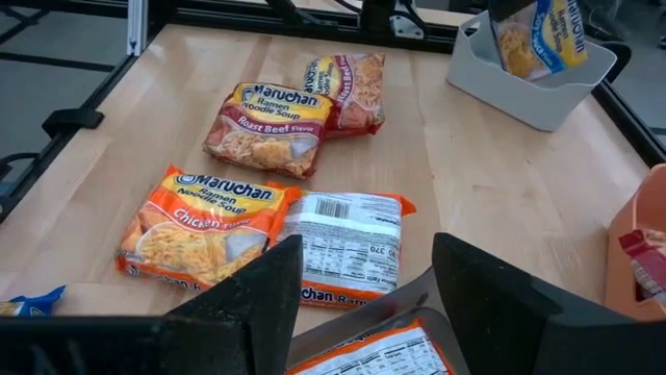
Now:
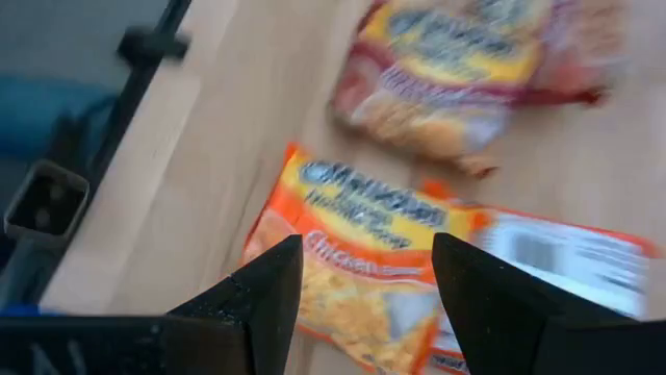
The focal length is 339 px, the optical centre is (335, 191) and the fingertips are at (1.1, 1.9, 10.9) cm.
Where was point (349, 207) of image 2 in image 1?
[206, 195]
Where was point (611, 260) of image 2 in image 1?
[378, 208]
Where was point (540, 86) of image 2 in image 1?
[340, 125]
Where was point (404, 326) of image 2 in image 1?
[236, 253]
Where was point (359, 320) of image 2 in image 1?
[206, 256]
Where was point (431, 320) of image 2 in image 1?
[257, 249]
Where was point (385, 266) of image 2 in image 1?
[227, 223]
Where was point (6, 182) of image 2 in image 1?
out of view
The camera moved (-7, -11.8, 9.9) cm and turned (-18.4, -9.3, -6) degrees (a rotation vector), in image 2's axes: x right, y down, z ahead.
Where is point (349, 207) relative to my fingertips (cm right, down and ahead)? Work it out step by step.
Same point in image 1: (206, 195)
Lens distortion: small
With the camera's turn undone = (206, 195) rotated by (18.4, 9.3, 6) degrees = (267, 74)
Disparity in y = 74 - 207 = -133 px
Pixels from centre = 74 - 191 = -117 px
Depth = (focal length × move down - pixels from centre × move ahead) / disparity = (339 × (-11.8) - (-117) × 9.9) / (-133) = (-4000.2 - (-1158.3)) / (-133) = -2841.9 / (-133) = 21.4 cm
Right of the camera = (x - centre x) × depth / focal length = (349 - 335) × 21.4 / 339 = 0.9 cm
Down from the camera = (y - centre y) × depth / focal length = (207 - 191) × 21.4 / 339 = 1.0 cm
Offset = (right, down, depth) - fingertips = (0.9, 1.0, 21.4) - (1.1, 1.9, 10.9) = (-0.2, -0.9, 10.5) cm
Between the fingers? no
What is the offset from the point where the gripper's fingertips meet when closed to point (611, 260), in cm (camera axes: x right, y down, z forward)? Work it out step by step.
Same point in image 1: (378, 208)
Lens distortion: small
With the camera's turn undone = (378, 208) rotated by (18.4, 9.3, 6) degrees = (442, 103)
Disparity in x = 442 - 611 = -169 px
Pixels from centre = 442 - 335 = 107 px
Depth = (focal length × move right - pixels from centre × move ahead) / disparity = (339 × (-7) - 107 × 9.9) / (-169) = (-2373 - 1059.3) / (-169) = -3432.3 / (-169) = 20.3 cm
Right of the camera ≈ 16.8 cm
Down from the camera ≈ 4.2 cm
Offset = (right, down, depth) - fingertips = (16.8, 4.2, 20.3) - (1.1, 1.9, 10.9) = (15.7, 2.3, 9.4) cm
Between the fingers? no
